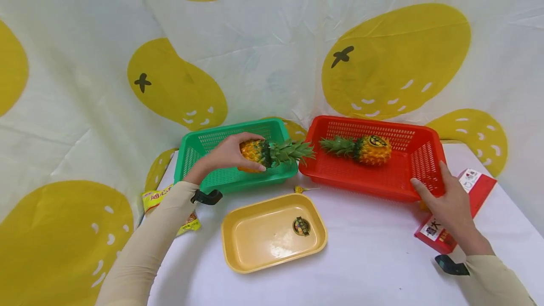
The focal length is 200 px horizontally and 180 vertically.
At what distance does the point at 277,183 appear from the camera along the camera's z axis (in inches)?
24.53

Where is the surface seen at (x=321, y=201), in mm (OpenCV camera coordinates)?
(153, 155, 565)

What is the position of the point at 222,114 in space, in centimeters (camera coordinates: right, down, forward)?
(-14.7, -13.8, 65.2)

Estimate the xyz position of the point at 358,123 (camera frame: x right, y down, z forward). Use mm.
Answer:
(298, -103, 648)

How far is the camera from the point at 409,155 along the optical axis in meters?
0.615

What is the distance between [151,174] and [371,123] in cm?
75.4

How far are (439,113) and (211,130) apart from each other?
28.14 inches

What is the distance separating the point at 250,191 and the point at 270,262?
0.221 m

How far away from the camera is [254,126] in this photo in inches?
27.12

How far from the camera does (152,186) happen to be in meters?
0.683

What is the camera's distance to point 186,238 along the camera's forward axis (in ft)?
1.839

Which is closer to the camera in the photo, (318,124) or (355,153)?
(355,153)

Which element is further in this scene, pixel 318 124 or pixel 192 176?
pixel 318 124

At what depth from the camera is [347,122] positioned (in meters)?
0.656

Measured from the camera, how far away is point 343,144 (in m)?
0.619

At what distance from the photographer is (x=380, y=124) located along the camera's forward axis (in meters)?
0.633

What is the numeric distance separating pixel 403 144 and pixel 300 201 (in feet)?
1.262

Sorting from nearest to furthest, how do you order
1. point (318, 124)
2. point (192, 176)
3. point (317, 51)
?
point (192, 176), point (317, 51), point (318, 124)

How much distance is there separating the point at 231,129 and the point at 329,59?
385 mm

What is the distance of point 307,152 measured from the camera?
475mm

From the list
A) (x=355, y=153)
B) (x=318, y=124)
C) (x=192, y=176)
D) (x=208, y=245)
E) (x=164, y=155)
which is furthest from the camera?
(x=164, y=155)

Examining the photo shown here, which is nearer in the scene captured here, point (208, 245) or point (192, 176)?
point (192, 176)

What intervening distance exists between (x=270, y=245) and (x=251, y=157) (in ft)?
0.833
